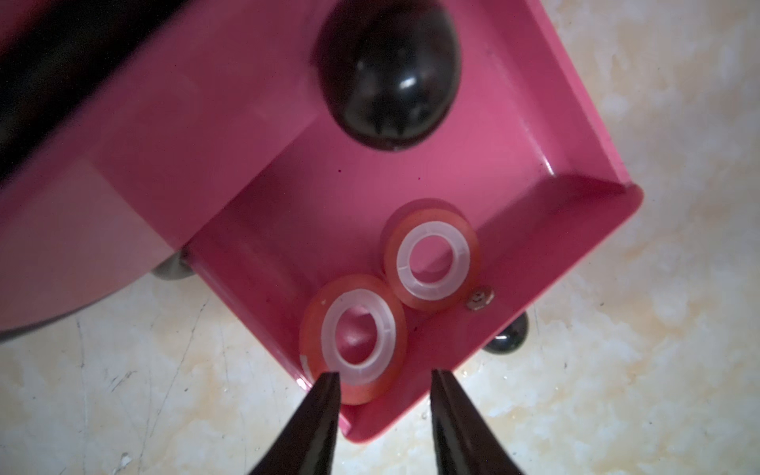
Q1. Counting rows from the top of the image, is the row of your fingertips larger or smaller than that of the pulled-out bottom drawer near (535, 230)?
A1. larger

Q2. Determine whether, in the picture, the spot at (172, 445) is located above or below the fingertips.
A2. below

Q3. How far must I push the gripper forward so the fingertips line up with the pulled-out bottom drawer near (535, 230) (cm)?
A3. approximately 7cm

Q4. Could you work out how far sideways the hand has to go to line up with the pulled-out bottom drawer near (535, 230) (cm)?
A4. right 9cm

